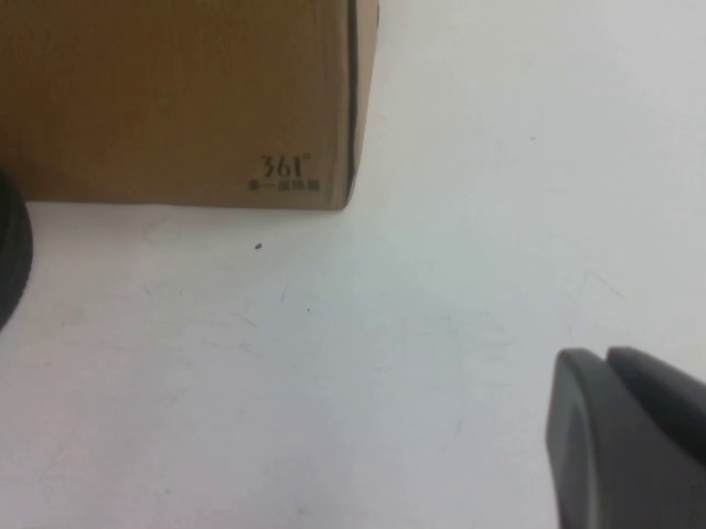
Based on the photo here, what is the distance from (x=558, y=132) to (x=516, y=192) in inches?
2.77

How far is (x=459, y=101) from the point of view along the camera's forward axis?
1.428ft

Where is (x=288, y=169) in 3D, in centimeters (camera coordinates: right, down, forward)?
(-2.8, -5.3, 33.9)

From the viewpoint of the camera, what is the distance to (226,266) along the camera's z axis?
322 millimetres

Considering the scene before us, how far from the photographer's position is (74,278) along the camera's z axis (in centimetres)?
31.9

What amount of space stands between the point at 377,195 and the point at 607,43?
254mm

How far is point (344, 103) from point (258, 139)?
0.049 m

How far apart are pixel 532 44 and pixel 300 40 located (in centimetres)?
26.8

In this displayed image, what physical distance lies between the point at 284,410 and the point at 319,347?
0.113 ft

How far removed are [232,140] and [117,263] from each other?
83 mm

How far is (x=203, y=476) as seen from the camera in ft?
0.785

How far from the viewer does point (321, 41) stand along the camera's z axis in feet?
0.957

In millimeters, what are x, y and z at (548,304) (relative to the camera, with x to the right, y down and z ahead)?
(92, 15, 297)

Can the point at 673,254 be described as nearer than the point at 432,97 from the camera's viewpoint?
Yes

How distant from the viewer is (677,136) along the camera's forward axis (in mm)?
396

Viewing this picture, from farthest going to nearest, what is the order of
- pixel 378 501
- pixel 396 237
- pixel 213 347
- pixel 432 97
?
1. pixel 432 97
2. pixel 396 237
3. pixel 213 347
4. pixel 378 501

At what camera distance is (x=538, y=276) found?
0.311 m

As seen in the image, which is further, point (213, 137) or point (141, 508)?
point (213, 137)

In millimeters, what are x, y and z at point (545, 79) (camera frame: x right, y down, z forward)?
(137, -131, 455)

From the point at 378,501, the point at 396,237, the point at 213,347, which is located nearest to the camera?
the point at 378,501

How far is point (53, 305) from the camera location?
306mm

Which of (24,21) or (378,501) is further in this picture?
(24,21)

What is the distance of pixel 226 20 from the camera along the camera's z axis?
0.287m
